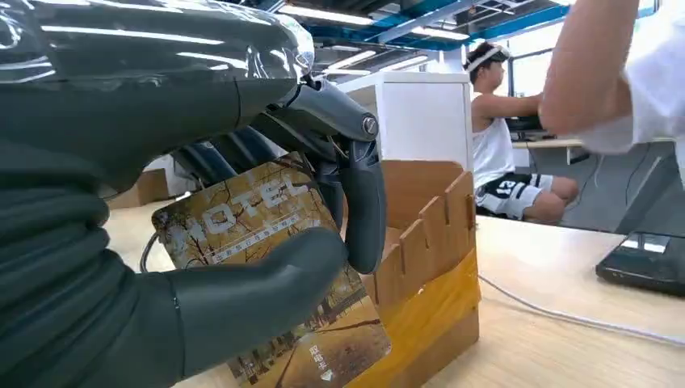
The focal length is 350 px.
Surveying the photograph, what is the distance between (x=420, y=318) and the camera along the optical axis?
205 millimetres

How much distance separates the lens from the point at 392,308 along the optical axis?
0.190 meters

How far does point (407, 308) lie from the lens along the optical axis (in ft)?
0.647

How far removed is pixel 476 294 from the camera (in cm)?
23.7

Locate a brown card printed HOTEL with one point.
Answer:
(251,219)
